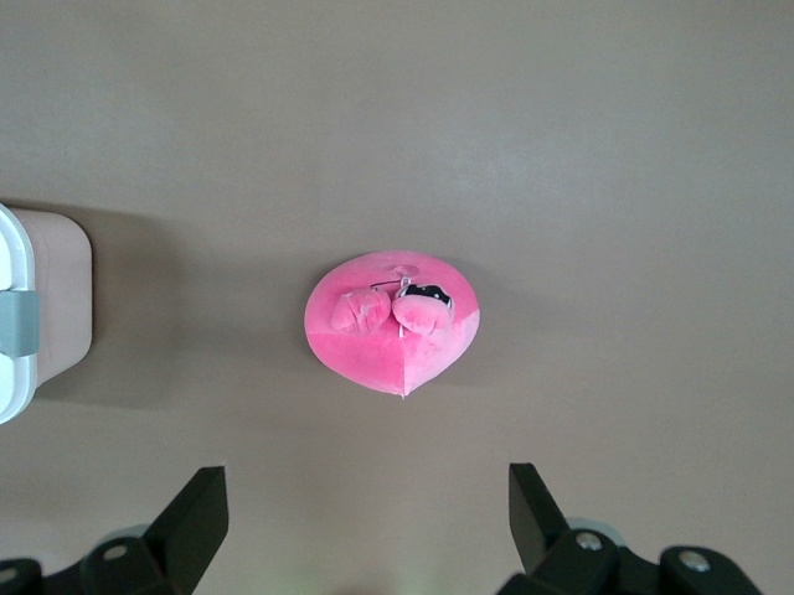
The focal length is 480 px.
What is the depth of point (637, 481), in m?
0.632
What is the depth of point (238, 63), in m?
0.553
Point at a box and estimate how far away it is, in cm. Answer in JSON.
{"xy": [51, 304], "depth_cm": 50.8}
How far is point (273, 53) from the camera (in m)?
0.550
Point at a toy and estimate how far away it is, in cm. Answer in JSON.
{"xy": [393, 320], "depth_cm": 44.2}
